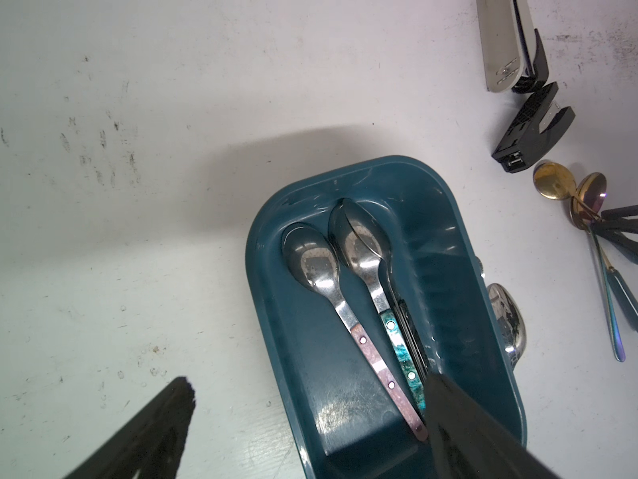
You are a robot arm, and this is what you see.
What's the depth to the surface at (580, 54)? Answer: about 14.6 in
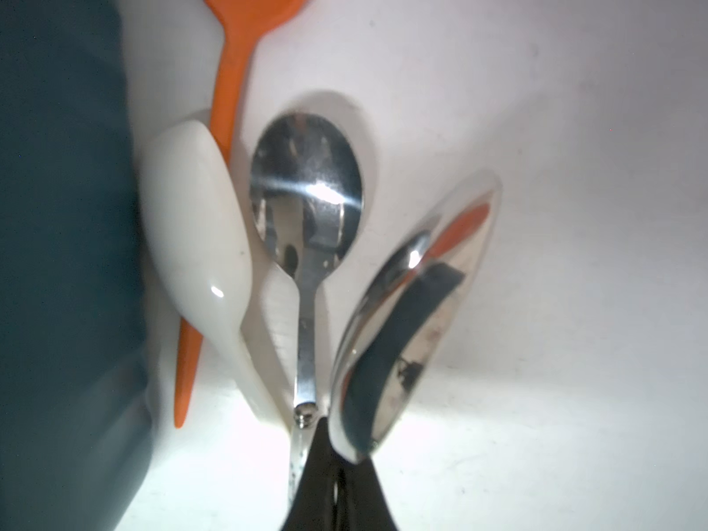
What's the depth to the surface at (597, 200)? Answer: about 4.2 in
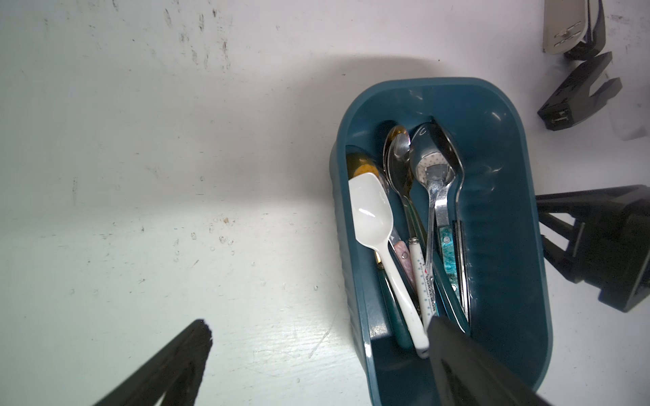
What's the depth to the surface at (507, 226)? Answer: about 8.1 in
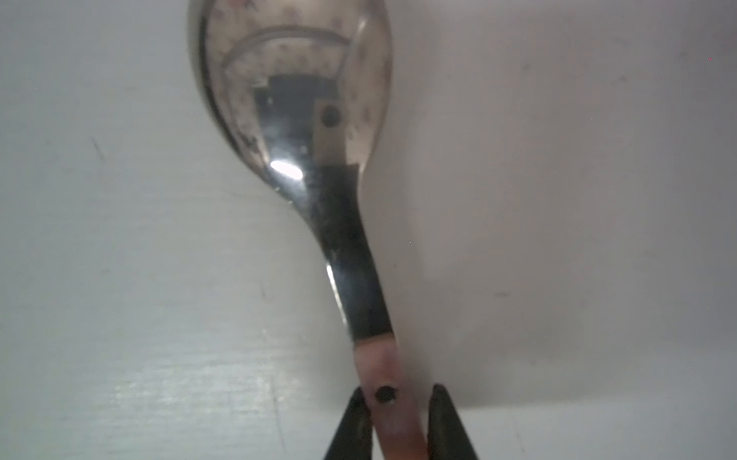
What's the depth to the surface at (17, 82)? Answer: about 3.1 in
